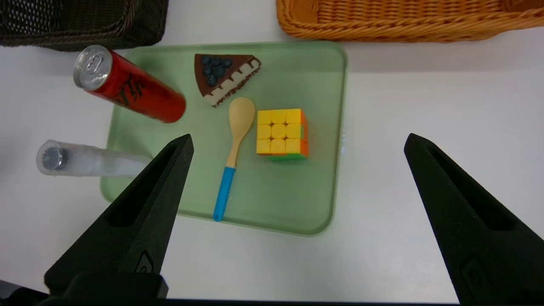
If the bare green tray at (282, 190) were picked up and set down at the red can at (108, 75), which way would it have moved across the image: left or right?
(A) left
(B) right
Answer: A
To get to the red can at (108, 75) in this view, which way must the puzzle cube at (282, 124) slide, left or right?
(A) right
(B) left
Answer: B
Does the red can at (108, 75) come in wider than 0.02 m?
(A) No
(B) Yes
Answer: B
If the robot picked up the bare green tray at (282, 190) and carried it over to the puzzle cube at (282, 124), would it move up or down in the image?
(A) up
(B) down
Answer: A
